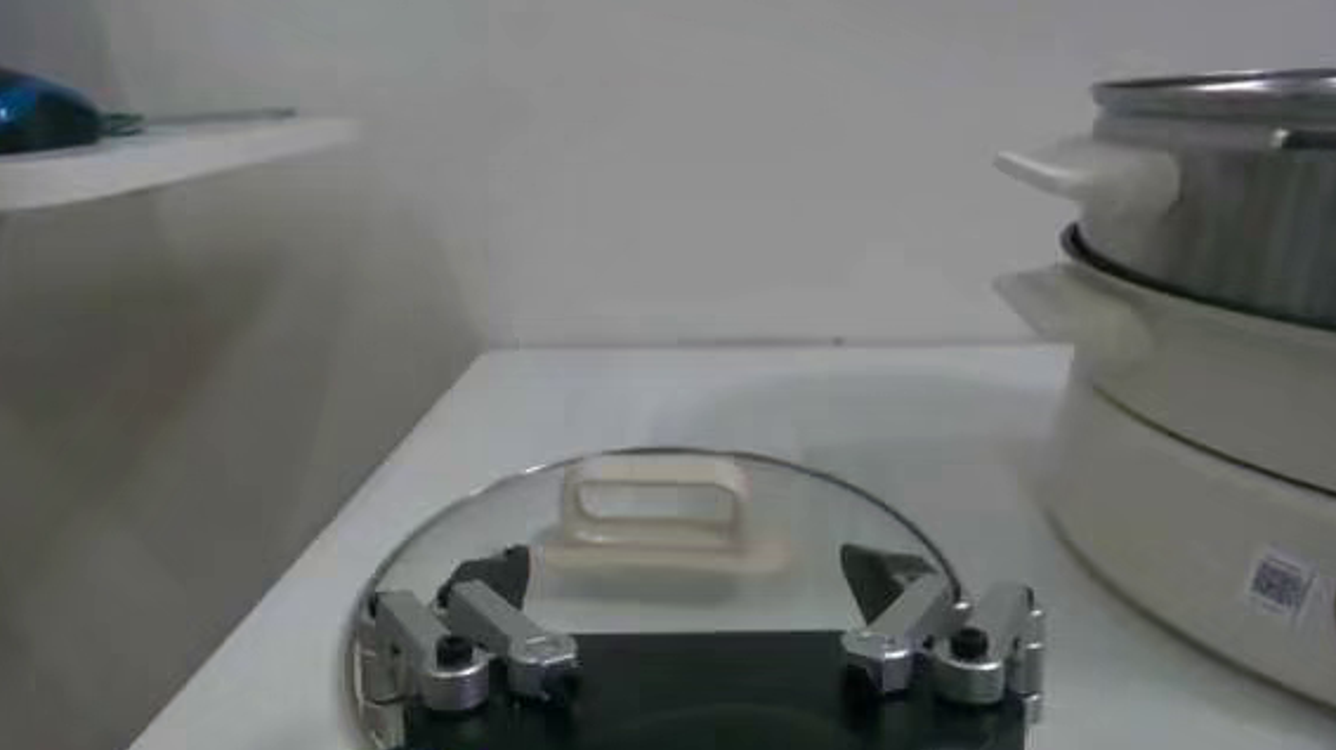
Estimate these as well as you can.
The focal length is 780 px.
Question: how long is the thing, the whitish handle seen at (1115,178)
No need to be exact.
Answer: Roughly 7 centimeters.

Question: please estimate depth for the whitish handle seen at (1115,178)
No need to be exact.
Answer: Roughly 29 centimeters.

